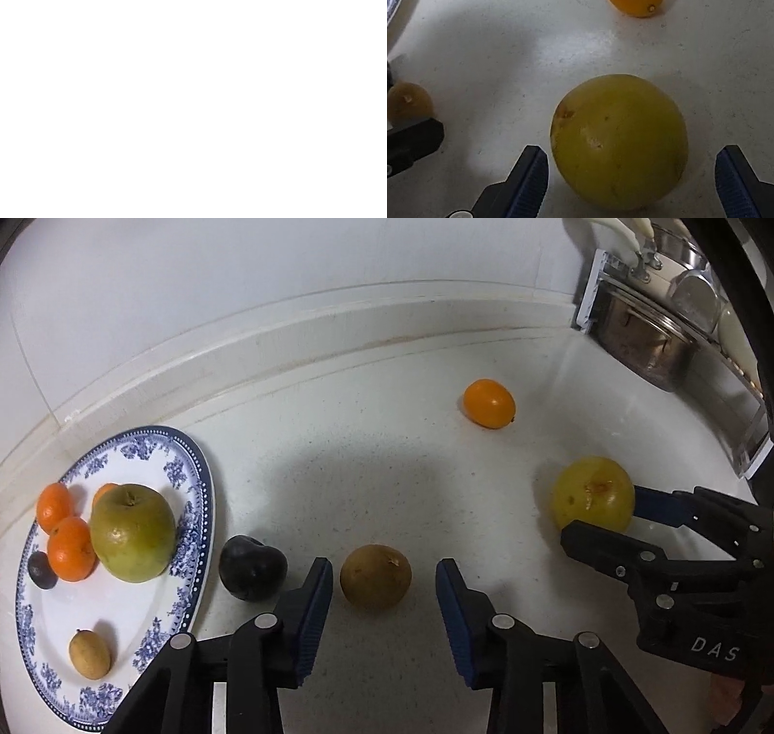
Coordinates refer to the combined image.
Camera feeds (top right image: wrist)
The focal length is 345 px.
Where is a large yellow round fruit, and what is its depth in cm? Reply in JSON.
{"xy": [620, 141], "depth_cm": 9.9}
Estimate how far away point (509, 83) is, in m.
0.175
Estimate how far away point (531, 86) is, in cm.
17.2
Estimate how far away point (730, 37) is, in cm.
17.7
